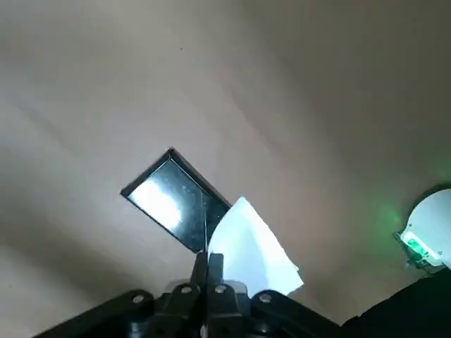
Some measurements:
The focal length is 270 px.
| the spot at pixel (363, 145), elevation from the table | 0.0 centimetres. |
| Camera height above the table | 46.3 centimetres. |
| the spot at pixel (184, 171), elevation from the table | 1.6 centimetres. |
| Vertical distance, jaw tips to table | 34.7 centimetres. |
